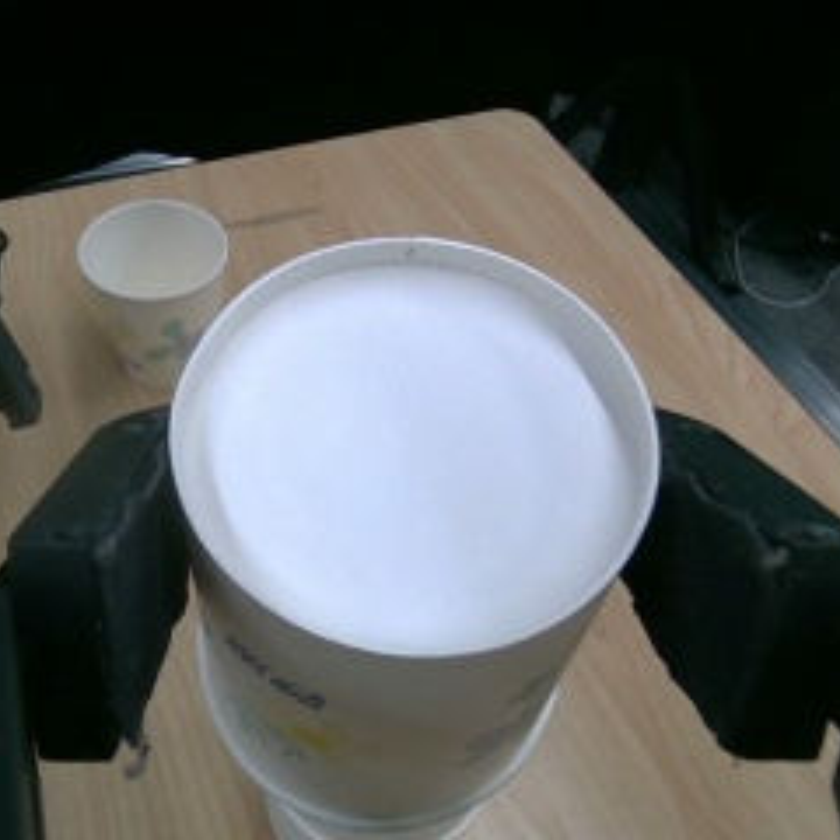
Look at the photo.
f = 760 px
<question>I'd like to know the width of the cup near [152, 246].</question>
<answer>5.9 cm.</answer>
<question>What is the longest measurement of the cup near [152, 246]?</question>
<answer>9.6 cm.</answer>
